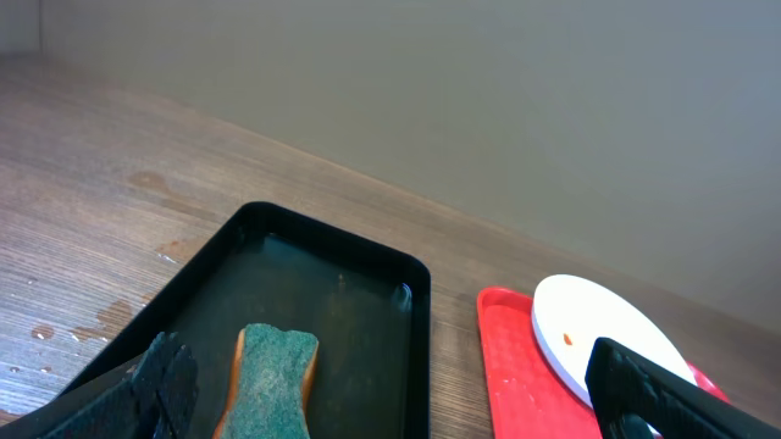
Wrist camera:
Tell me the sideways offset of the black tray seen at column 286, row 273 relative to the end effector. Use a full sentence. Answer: Lining my fingers up with the black tray takes a sideways move of 0.096m left.
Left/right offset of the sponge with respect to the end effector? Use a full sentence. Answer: The horizontal offset in the image from the tool tip to the sponge is 0.074m left.
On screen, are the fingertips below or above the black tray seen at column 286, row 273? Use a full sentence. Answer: The fingertips appear below the black tray seen at column 286, row 273 in the picture.
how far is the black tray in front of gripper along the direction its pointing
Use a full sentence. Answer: Along the tool axis, the black tray sits beyond the tool tip by 0.228m.
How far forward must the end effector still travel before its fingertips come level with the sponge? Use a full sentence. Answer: The approach-axis offset between the TCP and the sponge is 0.115m.
